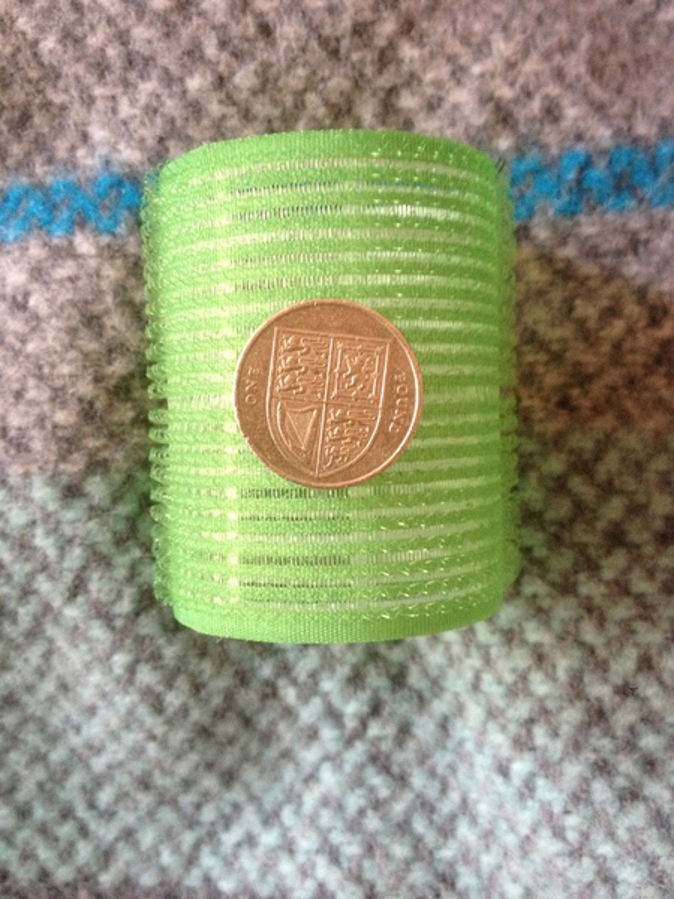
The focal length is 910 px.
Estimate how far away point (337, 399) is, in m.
0.111
